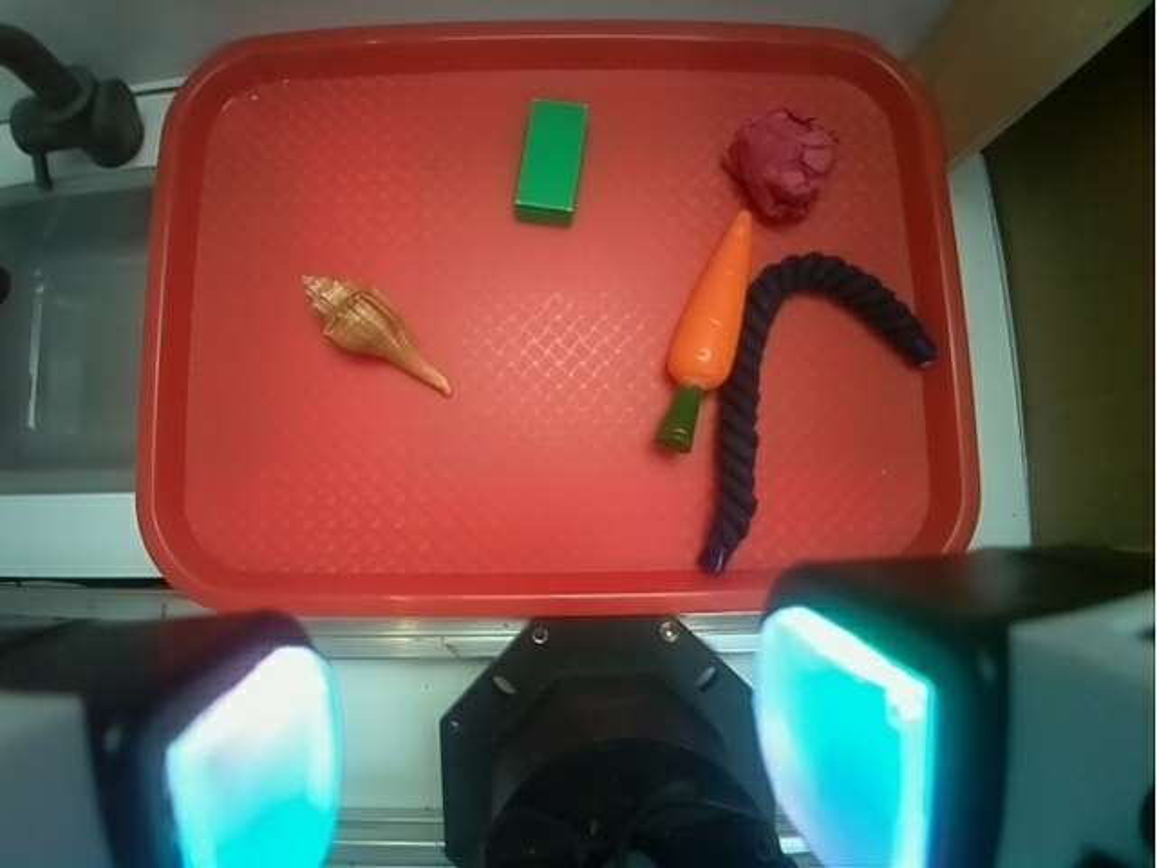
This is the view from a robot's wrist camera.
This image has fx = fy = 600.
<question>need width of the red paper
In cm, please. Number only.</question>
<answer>5</answer>
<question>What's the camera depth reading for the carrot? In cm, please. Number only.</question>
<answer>28</answer>
